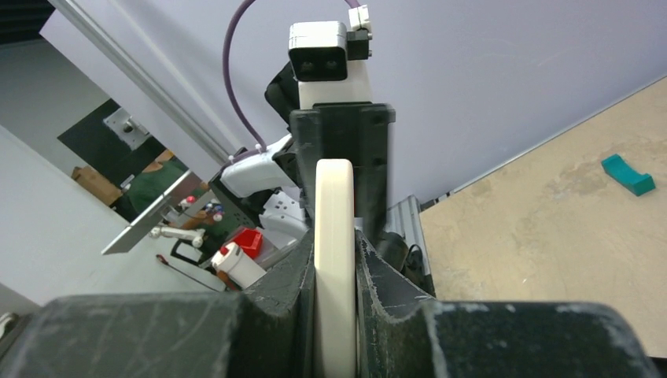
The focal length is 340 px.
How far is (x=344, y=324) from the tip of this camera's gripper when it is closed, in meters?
0.058

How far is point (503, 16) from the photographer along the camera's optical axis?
62.8 cm

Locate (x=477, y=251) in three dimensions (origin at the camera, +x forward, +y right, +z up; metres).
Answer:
(0.603, 0.245, -0.102)

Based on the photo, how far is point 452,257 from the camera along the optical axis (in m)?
0.631

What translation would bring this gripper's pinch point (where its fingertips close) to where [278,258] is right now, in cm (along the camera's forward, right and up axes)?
(102.4, -20.7, -19.6)

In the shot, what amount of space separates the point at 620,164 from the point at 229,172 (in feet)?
1.995

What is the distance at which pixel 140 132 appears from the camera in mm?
1106

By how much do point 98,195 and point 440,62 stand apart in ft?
9.912

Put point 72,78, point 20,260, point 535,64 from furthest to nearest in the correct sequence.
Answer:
point 72,78
point 20,260
point 535,64

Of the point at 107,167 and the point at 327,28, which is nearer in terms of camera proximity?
the point at 327,28

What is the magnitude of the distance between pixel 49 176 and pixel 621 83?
3.294 m

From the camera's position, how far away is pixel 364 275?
10.1 cm

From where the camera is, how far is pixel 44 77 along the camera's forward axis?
2.888 meters

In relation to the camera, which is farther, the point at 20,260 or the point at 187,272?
the point at 187,272

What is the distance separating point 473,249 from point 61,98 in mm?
3610

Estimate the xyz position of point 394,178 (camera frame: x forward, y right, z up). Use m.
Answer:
(0.852, 0.136, 0.038)

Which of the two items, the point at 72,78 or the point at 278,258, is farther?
the point at 72,78

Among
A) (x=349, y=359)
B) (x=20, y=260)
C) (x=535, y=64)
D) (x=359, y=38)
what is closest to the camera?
(x=349, y=359)

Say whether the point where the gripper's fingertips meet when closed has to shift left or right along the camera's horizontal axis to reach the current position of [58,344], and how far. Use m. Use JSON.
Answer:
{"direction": "left", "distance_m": 0.024}

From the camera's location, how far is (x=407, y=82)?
0.720m

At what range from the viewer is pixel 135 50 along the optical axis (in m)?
0.831

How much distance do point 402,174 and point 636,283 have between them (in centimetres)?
50.5

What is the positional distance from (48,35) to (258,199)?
2.647 feet

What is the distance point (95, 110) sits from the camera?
1.037 meters

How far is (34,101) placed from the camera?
107.73 inches

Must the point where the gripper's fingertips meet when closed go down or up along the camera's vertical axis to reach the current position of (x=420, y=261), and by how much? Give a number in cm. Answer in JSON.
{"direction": "down", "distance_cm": 10.7}

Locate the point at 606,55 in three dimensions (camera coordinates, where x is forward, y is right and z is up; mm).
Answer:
(639, 505, 262)
